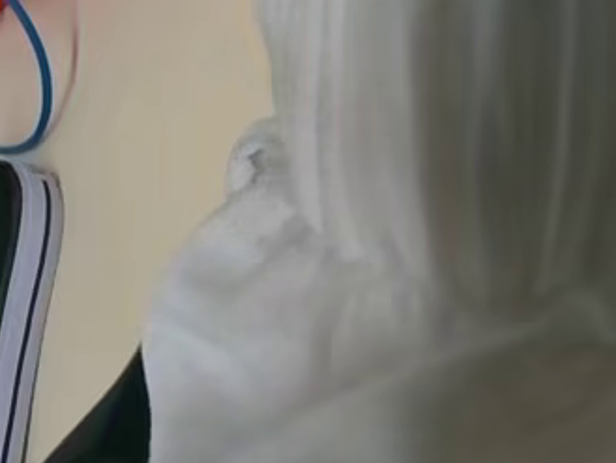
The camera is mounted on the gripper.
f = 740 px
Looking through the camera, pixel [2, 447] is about 39.4cm away.
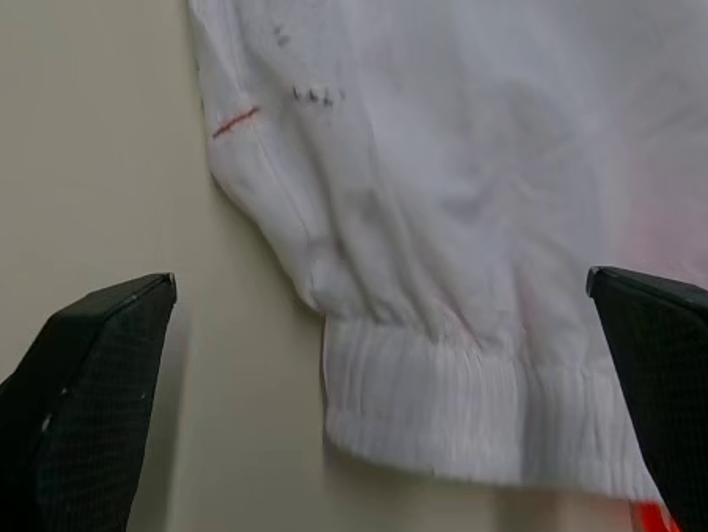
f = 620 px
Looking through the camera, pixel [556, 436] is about 11.8cm away.
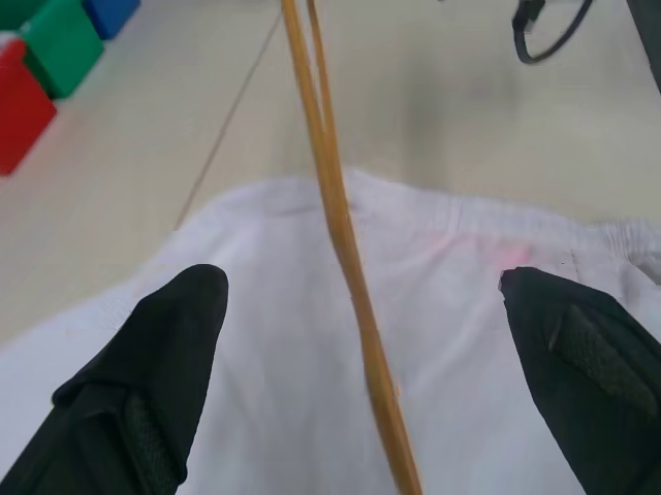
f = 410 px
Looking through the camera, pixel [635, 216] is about 28.3cm away.
